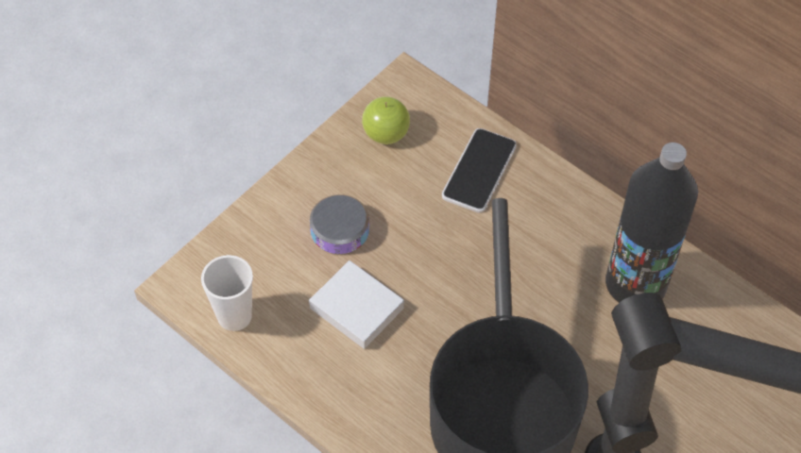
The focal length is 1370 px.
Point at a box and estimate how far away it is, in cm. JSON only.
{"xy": [356, 304], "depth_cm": 189.0}
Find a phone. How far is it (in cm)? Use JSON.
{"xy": [479, 170], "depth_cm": 203.3}
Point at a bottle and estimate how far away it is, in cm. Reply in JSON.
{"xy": [652, 226], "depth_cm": 174.0}
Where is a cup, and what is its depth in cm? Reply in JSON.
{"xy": [228, 284], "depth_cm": 188.1}
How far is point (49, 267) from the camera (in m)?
2.703
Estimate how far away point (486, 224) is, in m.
1.991
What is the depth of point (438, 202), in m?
2.011
